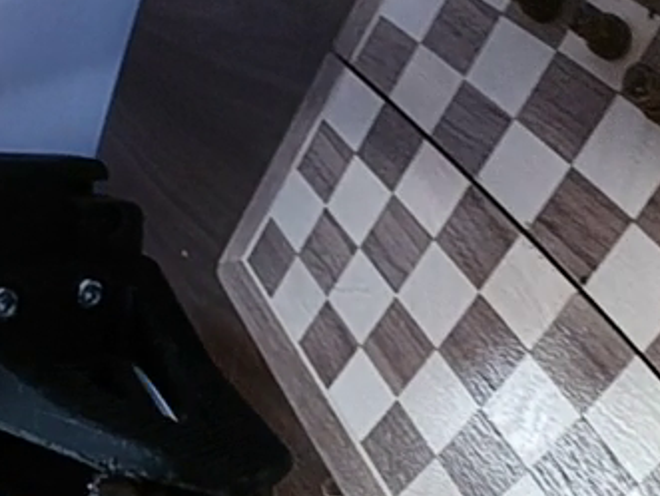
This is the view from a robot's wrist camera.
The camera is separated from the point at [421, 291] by two hundred seventy-one millimetres.
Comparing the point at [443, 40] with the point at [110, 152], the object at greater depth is the point at [110, 152].
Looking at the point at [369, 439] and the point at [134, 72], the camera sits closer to the point at [369, 439].
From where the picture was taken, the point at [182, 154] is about four hundred seventy-six millimetres away.
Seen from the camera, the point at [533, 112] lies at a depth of two hundred thirty-six millimetres.
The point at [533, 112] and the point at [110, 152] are four hundred thirty-two millimetres apart.
